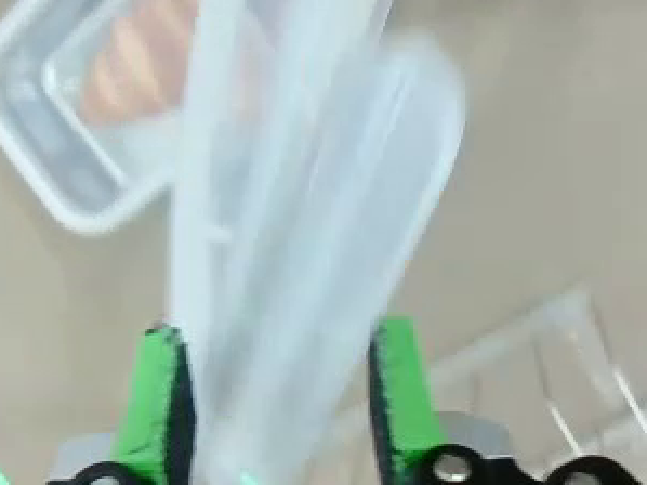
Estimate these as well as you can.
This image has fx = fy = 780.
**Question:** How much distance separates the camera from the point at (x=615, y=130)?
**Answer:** 404 mm, roughly.

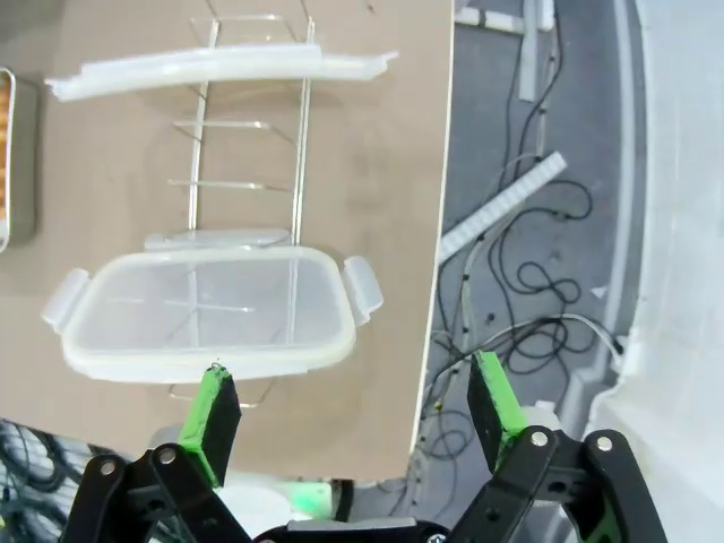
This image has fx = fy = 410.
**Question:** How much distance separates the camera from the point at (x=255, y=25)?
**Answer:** 300 mm, roughly.

